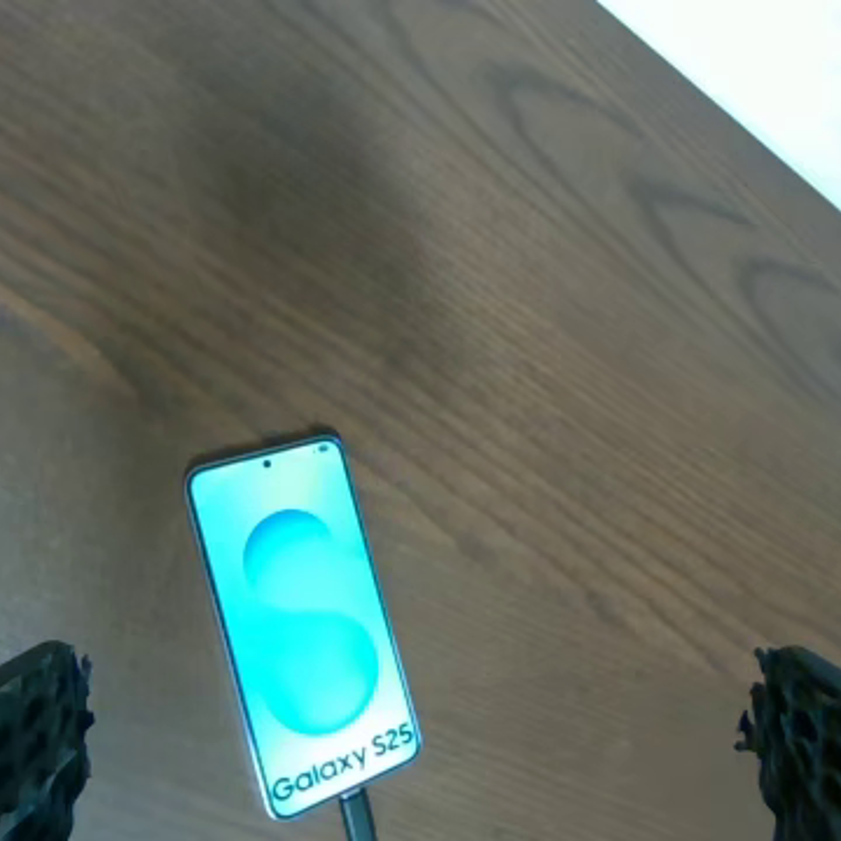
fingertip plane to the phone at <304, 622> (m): 0.176
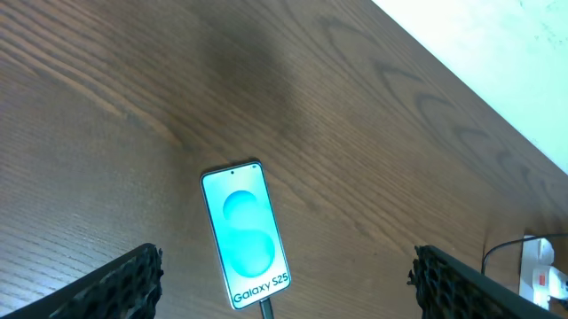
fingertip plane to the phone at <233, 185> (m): 0.196
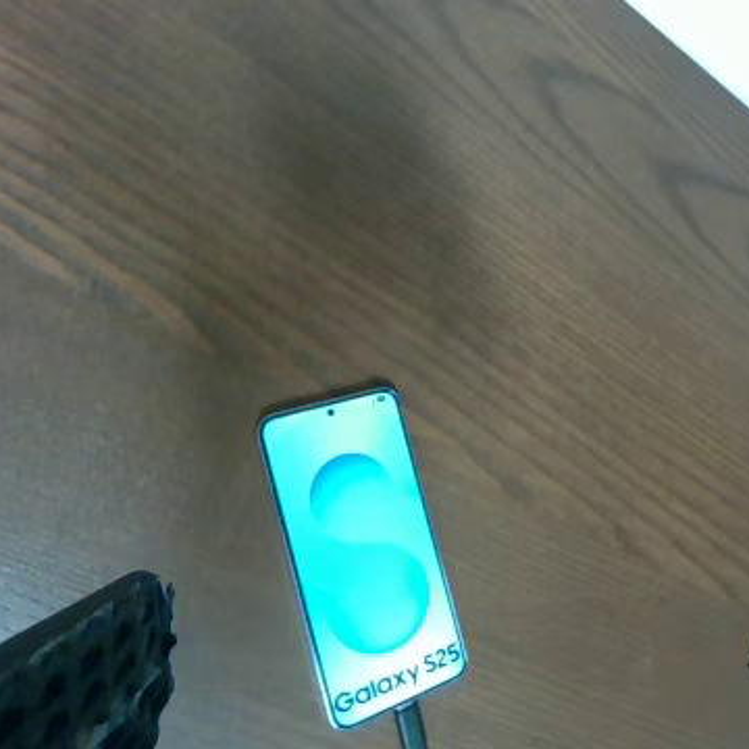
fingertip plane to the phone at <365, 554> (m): 0.176
